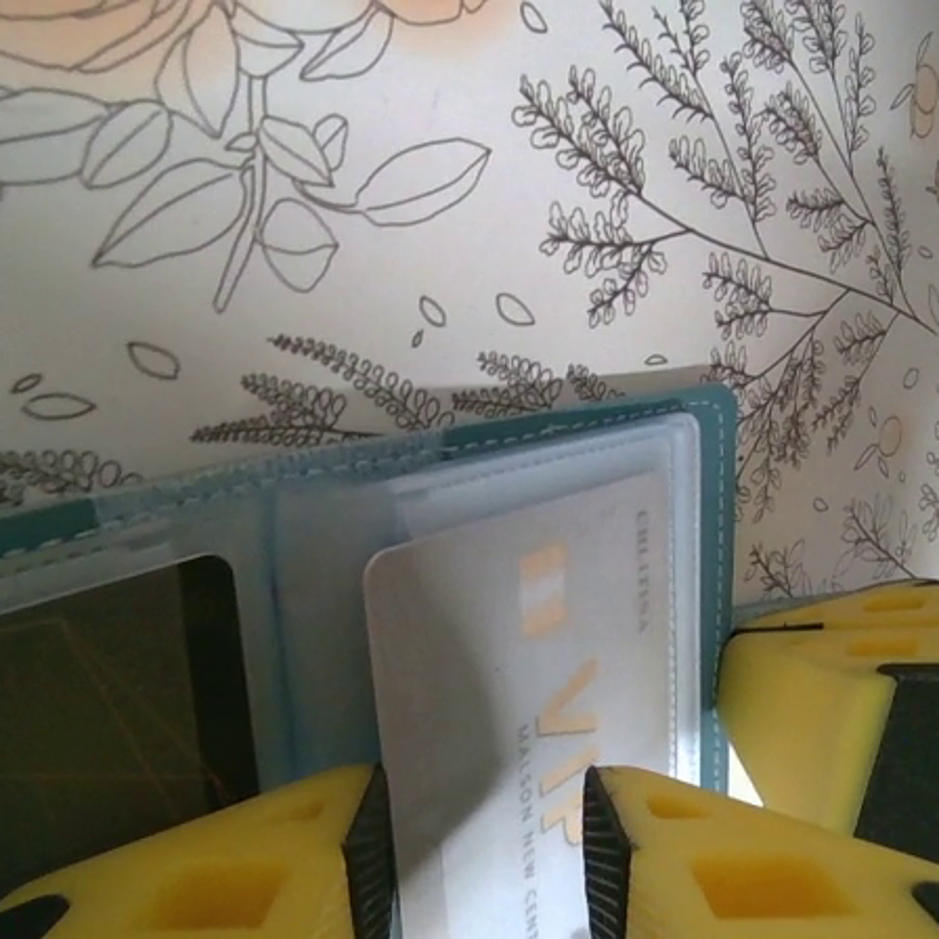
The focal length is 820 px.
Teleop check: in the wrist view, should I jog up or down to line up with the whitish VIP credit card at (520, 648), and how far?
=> A correction of 12mm up.
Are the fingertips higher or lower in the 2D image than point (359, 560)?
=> In the 2D image, the fingertips appear lower than point (359, 560).
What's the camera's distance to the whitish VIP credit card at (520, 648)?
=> Its depth is about 100mm.
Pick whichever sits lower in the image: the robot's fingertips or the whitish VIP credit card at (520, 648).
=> The robot's fingertips are lower in the image.
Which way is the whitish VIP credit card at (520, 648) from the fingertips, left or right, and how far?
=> Best guess: 4mm right.
